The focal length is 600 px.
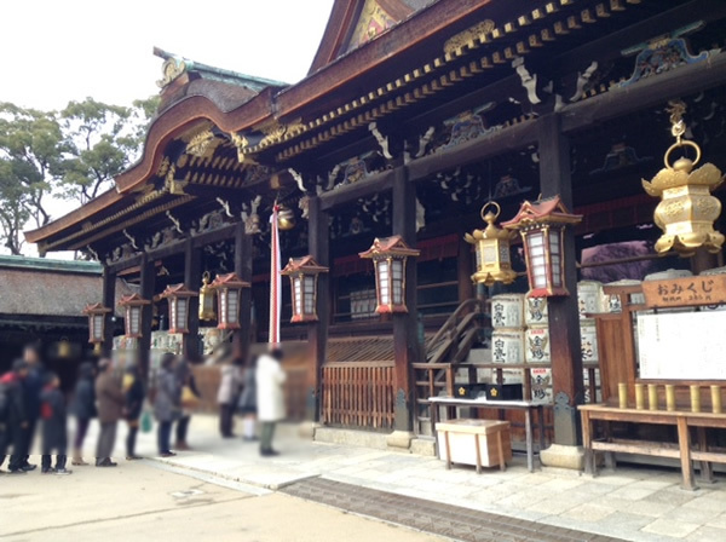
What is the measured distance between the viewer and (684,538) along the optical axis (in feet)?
14.3

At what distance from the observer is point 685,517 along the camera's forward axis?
4.86 metres

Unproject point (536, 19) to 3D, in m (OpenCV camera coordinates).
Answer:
(1.81, -2.62, 6.21)

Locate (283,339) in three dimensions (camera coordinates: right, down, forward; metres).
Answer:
(-2.05, 1.77, 15.41)

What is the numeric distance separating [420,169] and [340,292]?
6732 mm

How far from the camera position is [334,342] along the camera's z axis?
12891mm

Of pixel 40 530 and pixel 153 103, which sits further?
pixel 153 103

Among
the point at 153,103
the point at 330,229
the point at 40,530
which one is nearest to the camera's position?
the point at 40,530

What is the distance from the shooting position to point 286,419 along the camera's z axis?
1.15 m

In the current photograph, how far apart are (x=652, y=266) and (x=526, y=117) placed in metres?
3.69

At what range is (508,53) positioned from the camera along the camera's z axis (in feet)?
22.8

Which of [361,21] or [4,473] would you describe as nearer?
[4,473]

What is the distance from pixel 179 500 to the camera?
6.26 meters

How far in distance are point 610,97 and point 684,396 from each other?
3.35 m

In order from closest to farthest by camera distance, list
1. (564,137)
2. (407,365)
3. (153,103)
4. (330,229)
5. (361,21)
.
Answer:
1. (564,137)
2. (407,365)
3. (361,21)
4. (330,229)
5. (153,103)

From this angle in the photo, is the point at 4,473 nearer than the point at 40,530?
No

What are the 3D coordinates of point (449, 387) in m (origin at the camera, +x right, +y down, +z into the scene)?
(1.19, 1.60, 8.17)

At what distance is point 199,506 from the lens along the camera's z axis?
599cm

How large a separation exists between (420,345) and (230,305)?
15.5 feet

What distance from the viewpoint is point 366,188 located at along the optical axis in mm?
9750

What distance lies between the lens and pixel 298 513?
5680 mm

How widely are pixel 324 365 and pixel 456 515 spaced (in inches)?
201

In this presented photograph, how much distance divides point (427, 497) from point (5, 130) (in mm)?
29978
